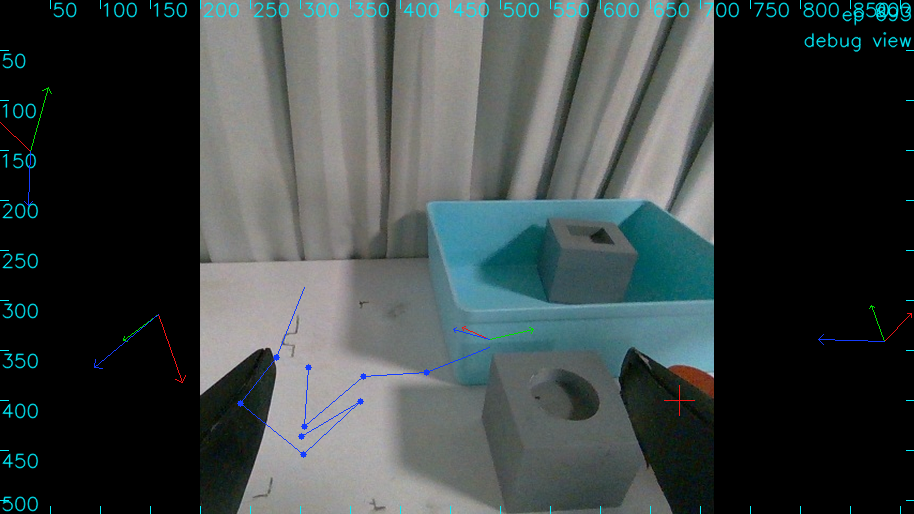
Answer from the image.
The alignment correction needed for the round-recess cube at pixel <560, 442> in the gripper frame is 9.8 cm right and 17.6 cm down.
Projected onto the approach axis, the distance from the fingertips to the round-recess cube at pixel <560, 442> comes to 10.8 cm.
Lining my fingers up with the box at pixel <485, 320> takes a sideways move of 6.6 cm right.
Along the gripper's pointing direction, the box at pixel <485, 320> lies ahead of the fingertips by 22.2 cm.
